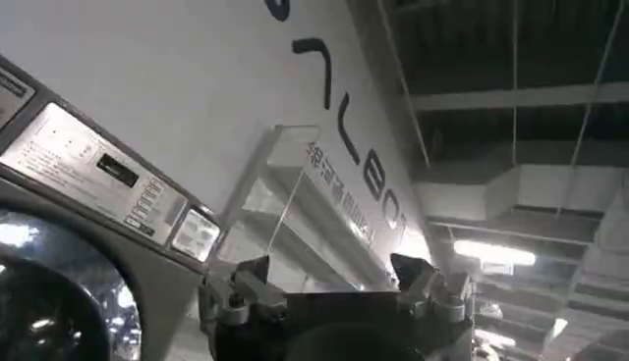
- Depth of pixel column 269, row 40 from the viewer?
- 1571 millimeters or so.
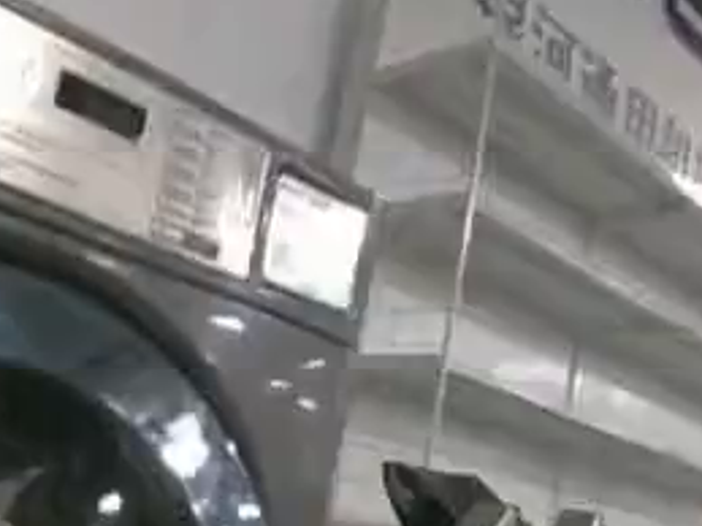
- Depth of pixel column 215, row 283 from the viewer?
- 574 millimeters or so.
